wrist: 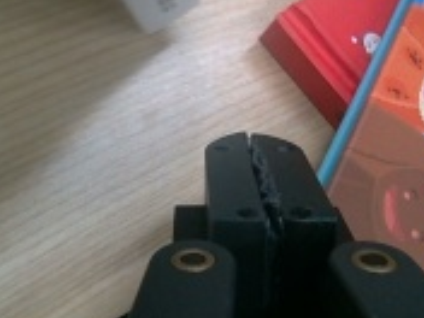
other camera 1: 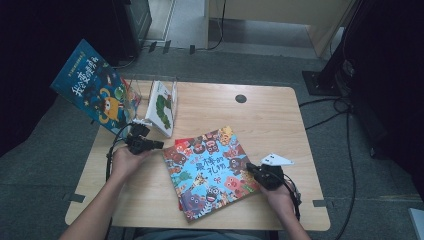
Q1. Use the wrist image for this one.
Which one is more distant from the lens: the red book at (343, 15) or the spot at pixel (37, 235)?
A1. the red book at (343, 15)

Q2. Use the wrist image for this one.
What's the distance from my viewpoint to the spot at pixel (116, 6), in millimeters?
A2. 129 millimeters

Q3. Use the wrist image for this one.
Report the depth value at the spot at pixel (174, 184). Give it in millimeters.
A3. 121 millimeters

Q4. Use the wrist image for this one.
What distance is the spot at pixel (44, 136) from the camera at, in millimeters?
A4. 113 millimeters

